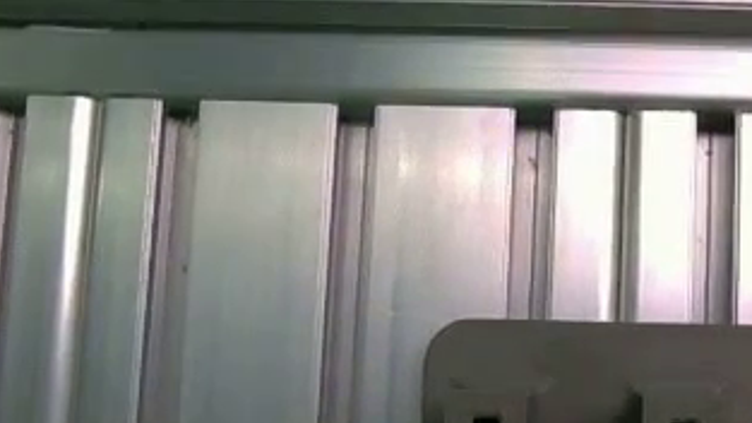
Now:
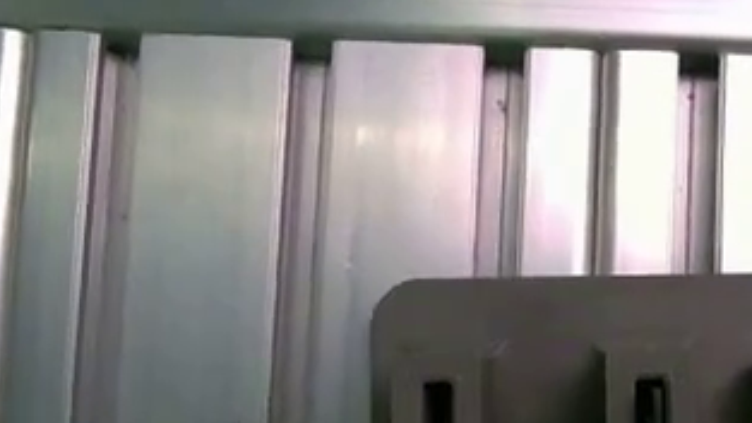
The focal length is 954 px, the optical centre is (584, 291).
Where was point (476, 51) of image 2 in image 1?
[509, 113]
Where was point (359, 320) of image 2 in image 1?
[404, 361]
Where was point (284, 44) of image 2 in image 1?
[331, 108]
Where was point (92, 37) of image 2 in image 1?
[155, 103]
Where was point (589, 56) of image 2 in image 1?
[613, 116]
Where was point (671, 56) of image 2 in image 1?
[689, 115]
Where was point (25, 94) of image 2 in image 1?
[93, 156]
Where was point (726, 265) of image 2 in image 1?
[744, 311]
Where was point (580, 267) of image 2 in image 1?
[606, 313]
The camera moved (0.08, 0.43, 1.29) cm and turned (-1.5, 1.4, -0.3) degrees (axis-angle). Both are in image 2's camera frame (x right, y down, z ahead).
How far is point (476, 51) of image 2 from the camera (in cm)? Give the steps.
Match in image 1: (509, 113)
Lens distortion: small
Without the rotation = (509, 113) rotated by (1.5, -1.4, 0.3) degrees = (486, 86)
Parallax in y = 86 - 51 = 35 px
Pixels from centre = 86 - 291 = -205 px
Depth = (focal length * move down - pixels from centre * move ahead) / parallax = (954 * 0.43 - (-205) * 1.29) / 35 = (410.22 - (-264.45)) / 35 = 674.67 / 35 = 19.3 cm
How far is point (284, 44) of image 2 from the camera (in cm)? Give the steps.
Match in image 1: (331, 108)
Lens distortion: small
Without the rotation = (331, 108) rotated by (1.5, -1.4, 0.3) degrees = (305, 79)
Parallax in y = 79 - 44 = 35 px
Pixels from centre = 79 - 291 = -212 px
Depth = (focal length * move down - pixels from centre * move ahead) / parallax = (954 * 0.43 - (-212) * 1.29) / 35 = (410.22 - (-273.48)) / 35 = 683.7 / 35 = 19.5 cm
